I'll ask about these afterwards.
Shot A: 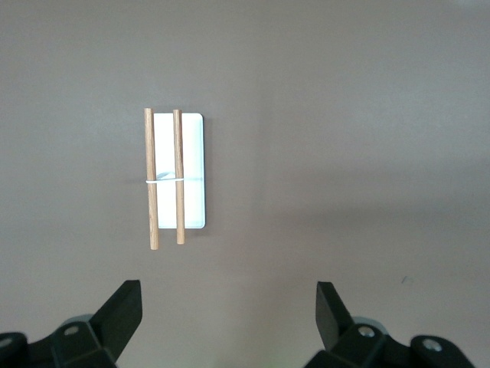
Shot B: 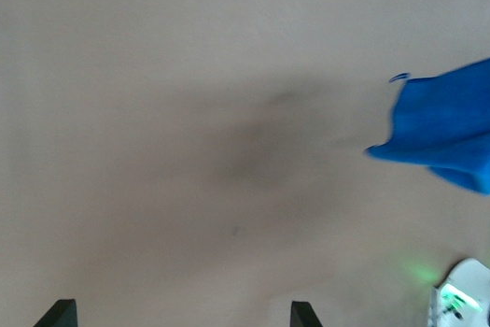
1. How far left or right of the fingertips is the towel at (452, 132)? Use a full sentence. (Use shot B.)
The lateral move that lines the hand up with the towel at (452, 132) is 0.28 m to the right.
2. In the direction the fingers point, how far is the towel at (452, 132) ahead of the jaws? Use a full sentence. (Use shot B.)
The towel at (452, 132) lies ahead of the gripper tips, along the gripper axis, by 0.24 m.
